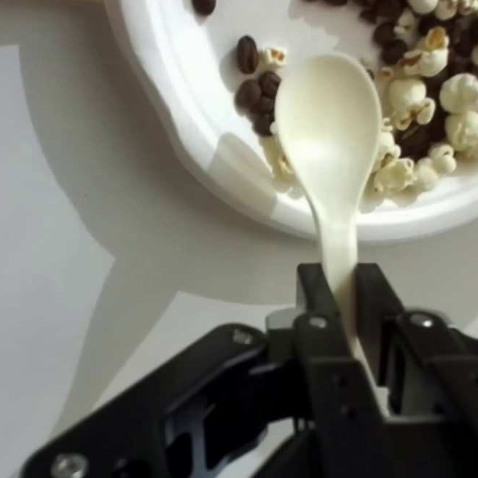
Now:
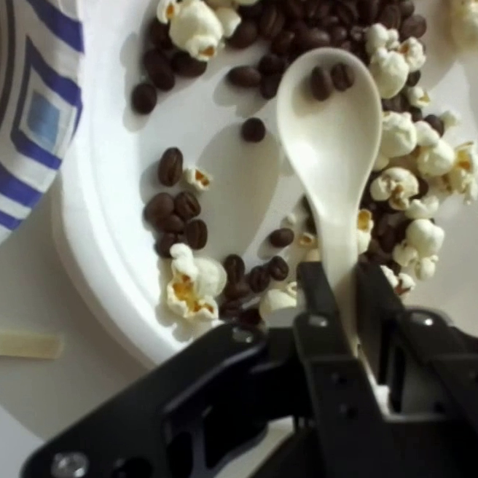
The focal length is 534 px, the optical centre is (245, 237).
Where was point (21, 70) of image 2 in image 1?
out of view
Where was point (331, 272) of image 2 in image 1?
moved
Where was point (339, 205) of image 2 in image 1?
moved
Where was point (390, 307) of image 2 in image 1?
on the gripper
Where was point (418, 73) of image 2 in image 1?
out of view
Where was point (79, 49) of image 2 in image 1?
out of view
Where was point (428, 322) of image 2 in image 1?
on the gripper
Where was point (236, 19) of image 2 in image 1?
out of view
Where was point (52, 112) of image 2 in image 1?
out of view
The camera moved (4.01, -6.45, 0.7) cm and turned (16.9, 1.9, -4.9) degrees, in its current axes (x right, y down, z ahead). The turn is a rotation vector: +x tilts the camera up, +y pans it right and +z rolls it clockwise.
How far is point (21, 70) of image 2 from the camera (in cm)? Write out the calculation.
Match in image 1: out of view, so can't triangulate
Depth ≈ 14.6 cm
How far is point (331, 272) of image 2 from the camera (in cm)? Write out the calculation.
Match in image 1: it moved, so can't triangulate
Depth ≈ 16.5 cm
